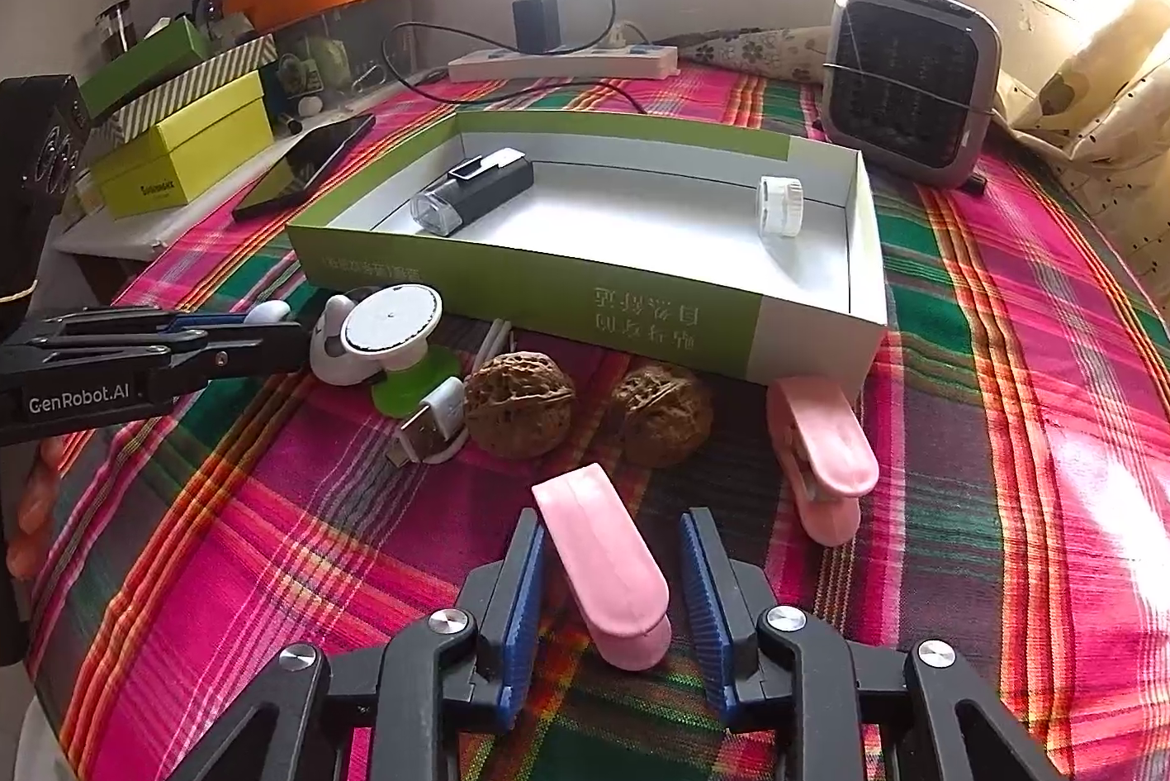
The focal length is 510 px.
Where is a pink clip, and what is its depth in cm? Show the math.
Pixel: (606, 569)
Edge pixels: (569, 587), (650, 551)
Size in the image = √((650 - 569)² + (587 - 551)²) = 89 px
Real size ≈ 1.8 cm
Distance from the camera = focal length · real size / size in the image = 510 · 1.8 / 89 = 10.3 cm
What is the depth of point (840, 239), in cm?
21.8
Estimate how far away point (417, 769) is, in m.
0.05
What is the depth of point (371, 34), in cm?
49.3
